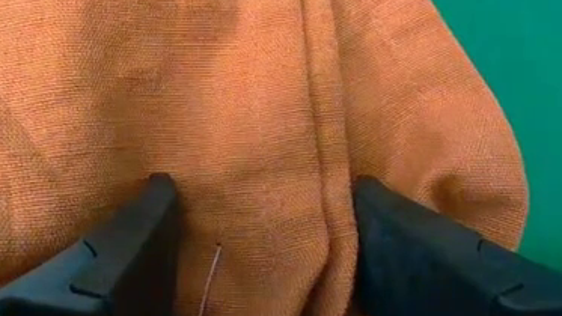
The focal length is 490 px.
camera to point (354, 94) distance pls
Roughly is fine. Don't use digits.
=> twelve centimetres
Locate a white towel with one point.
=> can't see any white towel
Point to the orange towel.
=> (309, 294)
Give me the range from the camera to point (235, 246). Roughly is fine. Don't use digits.
=> ten centimetres
Locate the rust-orange towel with one point.
=> (30, 38)
